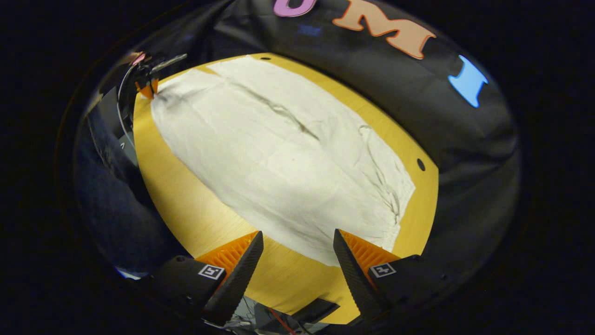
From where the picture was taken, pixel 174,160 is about 232 millimetres away.
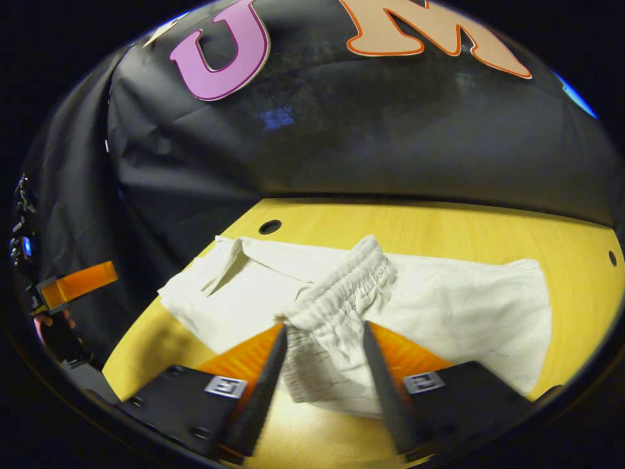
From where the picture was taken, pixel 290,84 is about 235 millimetres away.
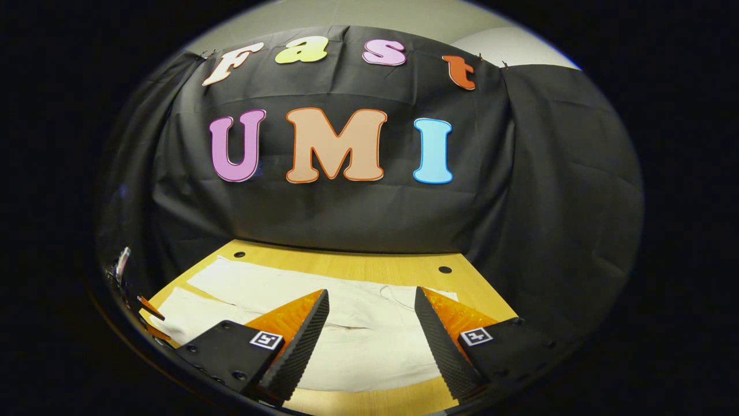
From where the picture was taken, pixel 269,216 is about 600 millimetres away.
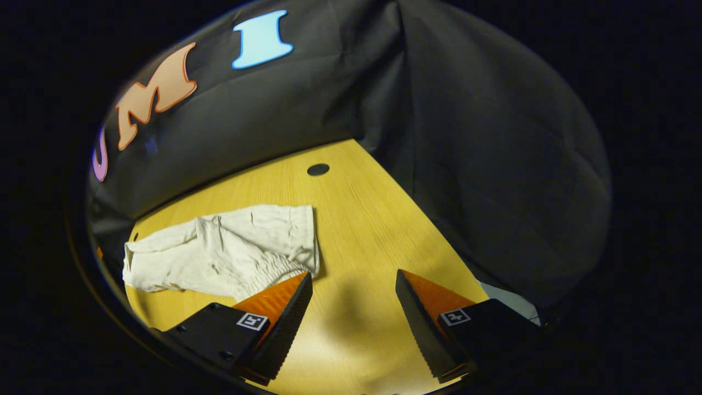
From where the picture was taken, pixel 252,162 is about 402 millimetres away.
